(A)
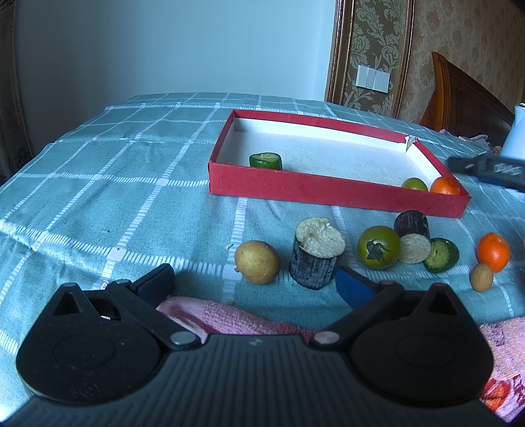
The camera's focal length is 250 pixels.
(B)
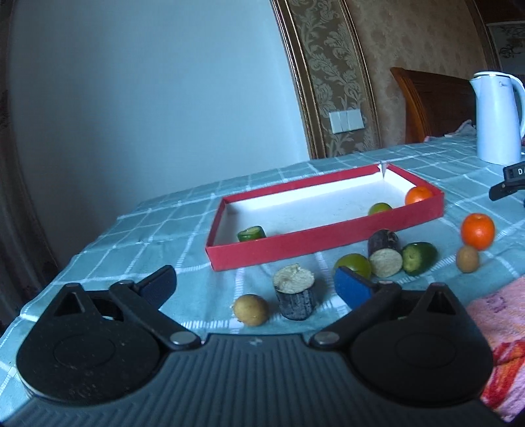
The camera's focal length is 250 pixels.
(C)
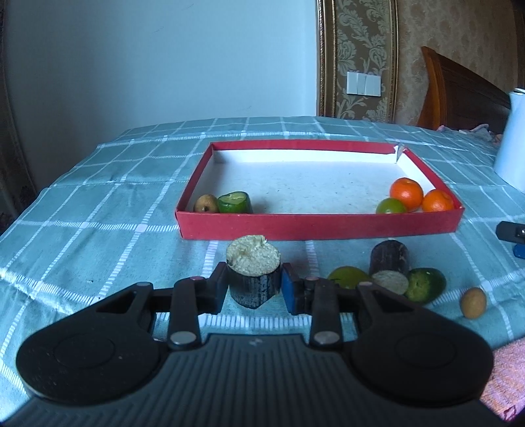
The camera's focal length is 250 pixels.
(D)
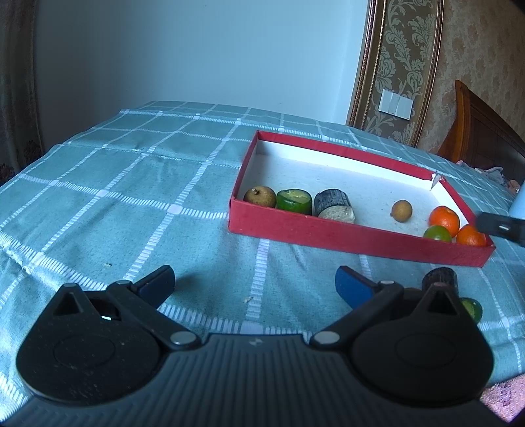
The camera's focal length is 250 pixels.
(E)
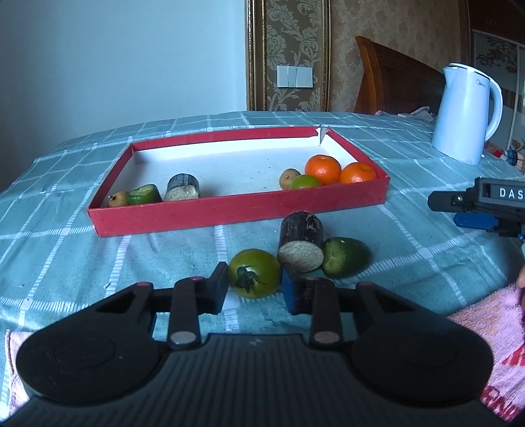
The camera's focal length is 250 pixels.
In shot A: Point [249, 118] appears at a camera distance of 358 millimetres.
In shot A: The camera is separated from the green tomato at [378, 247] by 154 millimetres.
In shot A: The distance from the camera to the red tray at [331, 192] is 218 millimetres.
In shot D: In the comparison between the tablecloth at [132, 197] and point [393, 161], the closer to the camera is the tablecloth at [132, 197].
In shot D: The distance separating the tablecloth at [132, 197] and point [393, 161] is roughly 363 millimetres.
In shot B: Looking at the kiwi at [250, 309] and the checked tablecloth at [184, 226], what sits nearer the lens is the kiwi.
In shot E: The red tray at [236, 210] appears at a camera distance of 216 millimetres.
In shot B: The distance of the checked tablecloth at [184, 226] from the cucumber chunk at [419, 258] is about 387 millimetres.
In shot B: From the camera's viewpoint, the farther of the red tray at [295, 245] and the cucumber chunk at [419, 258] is the red tray.
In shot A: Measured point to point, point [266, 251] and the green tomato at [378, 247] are 79 millimetres apart.
